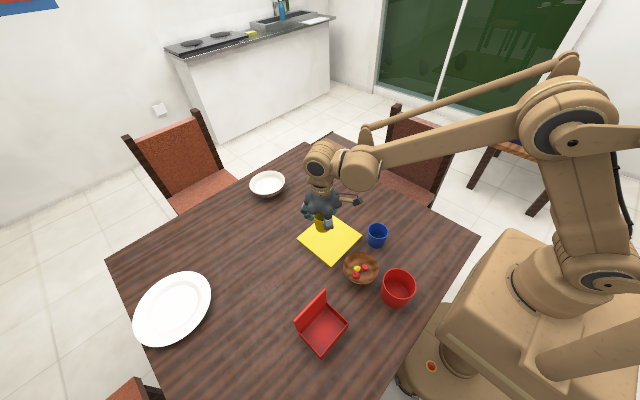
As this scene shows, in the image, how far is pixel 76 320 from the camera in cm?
157.7

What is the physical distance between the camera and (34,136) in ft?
6.618

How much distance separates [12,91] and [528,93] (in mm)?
3073

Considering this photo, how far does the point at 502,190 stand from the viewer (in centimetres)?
220.6

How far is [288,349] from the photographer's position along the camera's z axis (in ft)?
2.514

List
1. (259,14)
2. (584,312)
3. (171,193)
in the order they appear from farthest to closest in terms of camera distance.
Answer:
(259,14), (171,193), (584,312)

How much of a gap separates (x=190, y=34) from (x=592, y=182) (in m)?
3.143

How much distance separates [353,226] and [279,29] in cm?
267.4

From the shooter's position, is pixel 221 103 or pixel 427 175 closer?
pixel 427 175

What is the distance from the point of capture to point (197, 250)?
3.386ft

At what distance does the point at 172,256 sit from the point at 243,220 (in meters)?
0.318

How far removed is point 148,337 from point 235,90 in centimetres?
254.2

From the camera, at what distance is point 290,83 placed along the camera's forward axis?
124.71 inches

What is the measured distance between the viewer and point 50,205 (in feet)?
7.575

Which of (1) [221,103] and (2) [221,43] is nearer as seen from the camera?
(2) [221,43]

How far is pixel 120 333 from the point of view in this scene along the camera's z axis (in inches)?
59.52

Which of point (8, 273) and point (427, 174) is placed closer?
point (427, 174)

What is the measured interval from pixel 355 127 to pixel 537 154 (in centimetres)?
280.2

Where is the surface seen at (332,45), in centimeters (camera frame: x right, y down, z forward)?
(19.2, -237.1, 373.3)

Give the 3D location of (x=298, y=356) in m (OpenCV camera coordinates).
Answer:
(-0.066, 0.484, 0.752)

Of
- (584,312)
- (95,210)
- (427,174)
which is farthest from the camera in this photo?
(95,210)

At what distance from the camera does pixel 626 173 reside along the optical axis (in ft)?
7.391

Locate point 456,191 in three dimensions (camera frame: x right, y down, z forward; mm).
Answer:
(1247, -78, 2221)
